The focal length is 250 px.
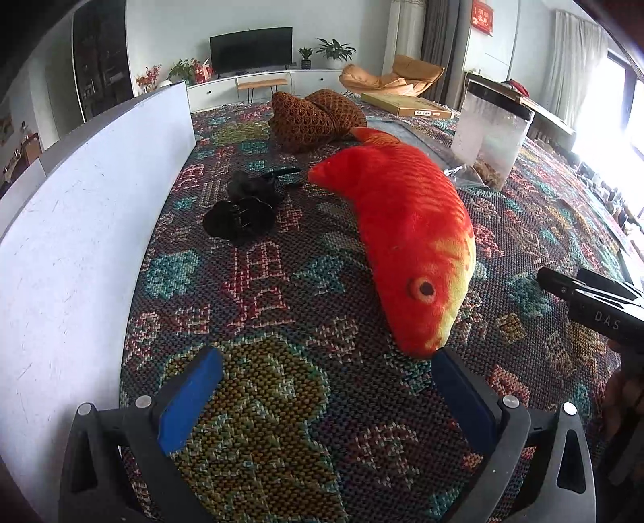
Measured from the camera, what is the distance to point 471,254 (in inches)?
4.87

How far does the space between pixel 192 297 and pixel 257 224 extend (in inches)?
2.46

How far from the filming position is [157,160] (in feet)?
0.548

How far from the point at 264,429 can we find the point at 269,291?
7.5 cm

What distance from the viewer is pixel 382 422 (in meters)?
0.097

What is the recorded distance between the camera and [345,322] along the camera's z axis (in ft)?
0.420

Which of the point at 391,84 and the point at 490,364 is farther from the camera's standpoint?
the point at 391,84

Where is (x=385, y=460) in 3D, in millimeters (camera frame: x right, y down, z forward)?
(26, 81, 85)

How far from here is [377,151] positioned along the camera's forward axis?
0.481ft

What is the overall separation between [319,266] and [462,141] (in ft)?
0.753

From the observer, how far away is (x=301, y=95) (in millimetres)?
2095

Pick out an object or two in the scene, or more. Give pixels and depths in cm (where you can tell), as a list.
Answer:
- patterned tablecloth (282, 422): 9.5 cm
- flat yellow box (407, 106): 38.7 cm
- white box wall (80, 225)
- orange plush fish (407, 225): 11.9 cm

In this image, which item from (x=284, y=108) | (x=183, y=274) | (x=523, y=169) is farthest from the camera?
(x=523, y=169)

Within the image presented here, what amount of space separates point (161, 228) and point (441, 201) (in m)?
0.205

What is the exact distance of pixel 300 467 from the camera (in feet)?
0.271

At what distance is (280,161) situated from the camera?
0.235m

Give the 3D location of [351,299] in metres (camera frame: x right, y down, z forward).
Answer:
(0.014, 0.012, 0.137)
